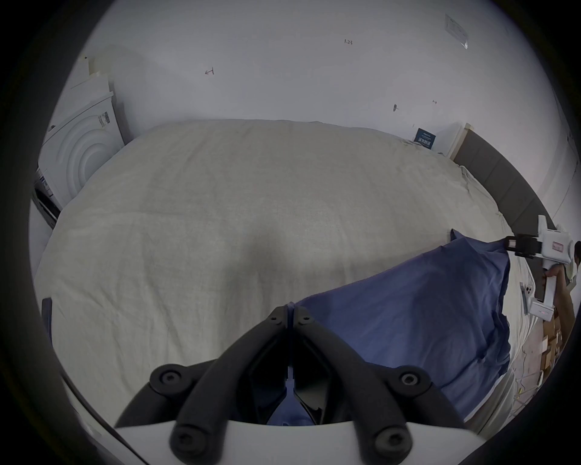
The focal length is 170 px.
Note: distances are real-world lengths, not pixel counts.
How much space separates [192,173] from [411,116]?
1.153 meters

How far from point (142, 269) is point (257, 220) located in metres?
0.216

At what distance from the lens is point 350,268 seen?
9.85 inches

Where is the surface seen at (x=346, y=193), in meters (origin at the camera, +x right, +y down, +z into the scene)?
(0.121, -0.086, 0.359)

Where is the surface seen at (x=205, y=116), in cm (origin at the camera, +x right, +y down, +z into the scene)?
(-45.7, -62.7, 70.9)

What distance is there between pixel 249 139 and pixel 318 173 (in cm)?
29.2

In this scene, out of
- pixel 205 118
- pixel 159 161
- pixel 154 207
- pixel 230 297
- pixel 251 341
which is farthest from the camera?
pixel 205 118

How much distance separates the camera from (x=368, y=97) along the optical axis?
2.149ft

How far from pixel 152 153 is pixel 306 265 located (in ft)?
2.049

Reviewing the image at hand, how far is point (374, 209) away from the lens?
1.111 ft

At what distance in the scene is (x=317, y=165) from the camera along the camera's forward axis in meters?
0.425

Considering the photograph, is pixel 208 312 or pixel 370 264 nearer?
pixel 208 312

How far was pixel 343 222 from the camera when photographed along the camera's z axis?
0.305m

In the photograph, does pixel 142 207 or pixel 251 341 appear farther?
pixel 142 207

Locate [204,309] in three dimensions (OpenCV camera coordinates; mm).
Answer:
(-113, 100, 192)

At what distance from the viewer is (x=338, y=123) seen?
780 millimetres

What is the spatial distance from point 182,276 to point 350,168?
45.9 centimetres

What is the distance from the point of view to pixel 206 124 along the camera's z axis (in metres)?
0.622

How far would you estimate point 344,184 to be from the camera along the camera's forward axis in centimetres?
38.1

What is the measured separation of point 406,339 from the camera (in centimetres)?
17.8

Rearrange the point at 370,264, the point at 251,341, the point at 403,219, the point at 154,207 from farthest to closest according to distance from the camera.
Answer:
the point at 403,219, the point at 154,207, the point at 370,264, the point at 251,341

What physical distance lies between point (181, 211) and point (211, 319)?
0.685 feet
